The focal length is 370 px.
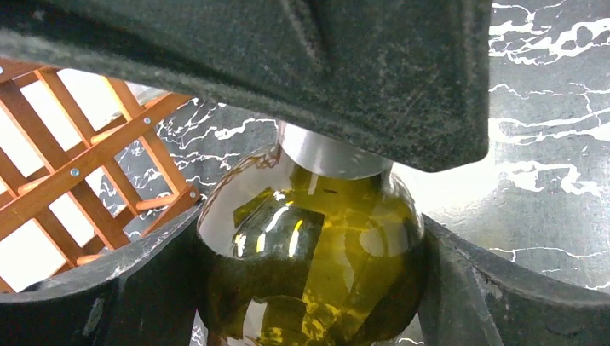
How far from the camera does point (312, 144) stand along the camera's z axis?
0.095m

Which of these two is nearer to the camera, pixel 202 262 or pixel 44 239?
pixel 202 262

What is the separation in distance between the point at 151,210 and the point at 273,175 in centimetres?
47.5

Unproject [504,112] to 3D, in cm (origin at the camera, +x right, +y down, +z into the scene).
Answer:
(16.2, -4.9, 29.3)

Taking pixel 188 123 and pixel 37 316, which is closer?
pixel 37 316

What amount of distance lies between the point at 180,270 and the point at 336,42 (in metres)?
0.088

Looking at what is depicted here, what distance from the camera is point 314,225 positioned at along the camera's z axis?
0.097 metres

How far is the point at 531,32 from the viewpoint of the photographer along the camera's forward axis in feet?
0.963

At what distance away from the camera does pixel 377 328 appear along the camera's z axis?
0.101 metres

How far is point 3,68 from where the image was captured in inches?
12.51

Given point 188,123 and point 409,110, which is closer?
point 409,110

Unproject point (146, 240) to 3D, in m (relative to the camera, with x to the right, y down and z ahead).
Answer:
(-0.047, 0.020, 0.110)

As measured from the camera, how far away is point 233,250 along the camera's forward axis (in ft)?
0.333

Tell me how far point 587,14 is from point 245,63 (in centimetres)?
33.3

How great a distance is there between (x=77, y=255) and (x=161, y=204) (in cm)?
11.1

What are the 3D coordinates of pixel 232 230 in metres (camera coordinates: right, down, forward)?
(-0.020, 0.016, 0.104)

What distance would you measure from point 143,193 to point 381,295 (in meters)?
0.518

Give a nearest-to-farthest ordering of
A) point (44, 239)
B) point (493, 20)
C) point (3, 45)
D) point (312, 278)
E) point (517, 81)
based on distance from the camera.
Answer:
point (3, 45) < point (312, 278) < point (517, 81) < point (493, 20) < point (44, 239)

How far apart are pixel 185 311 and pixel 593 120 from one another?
0.972 ft

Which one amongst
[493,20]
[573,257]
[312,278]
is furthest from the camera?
[493,20]

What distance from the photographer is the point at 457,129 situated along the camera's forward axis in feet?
0.208

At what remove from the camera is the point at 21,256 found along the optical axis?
55.5cm

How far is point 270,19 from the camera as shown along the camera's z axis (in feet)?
0.158
